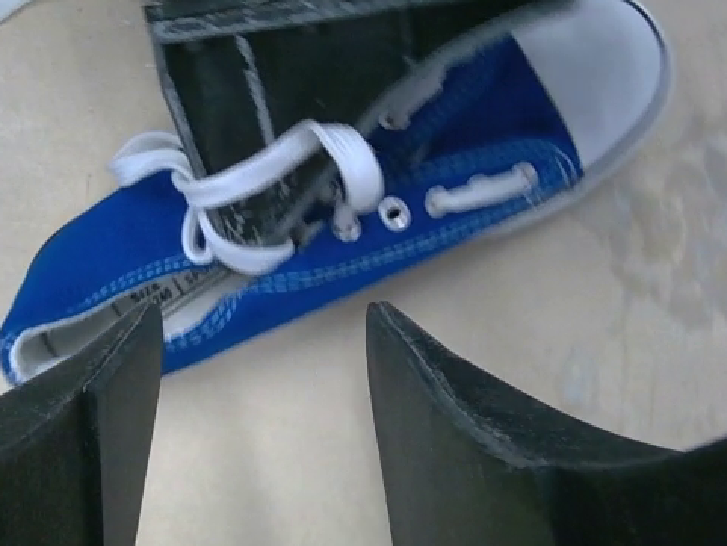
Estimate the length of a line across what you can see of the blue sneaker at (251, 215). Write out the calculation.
Actual span ~ 23.9 cm
Edges: (7, 313), (668, 49)
Span in pixels = sqrt((668 - 7)**2 + (313 - 49)**2) = 712 px
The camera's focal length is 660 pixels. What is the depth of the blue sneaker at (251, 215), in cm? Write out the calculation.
Depth = focal length * actual span / span in pixels = 660 * 23.9 / 712 = 22.2 cm
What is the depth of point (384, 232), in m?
0.211
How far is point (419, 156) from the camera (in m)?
0.220
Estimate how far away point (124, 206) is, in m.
0.230
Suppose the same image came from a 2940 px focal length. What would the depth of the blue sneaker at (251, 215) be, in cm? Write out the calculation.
Depth = focal length * actual span / span in pixels = 2940 * 23.9 / 712 = 98.7 cm
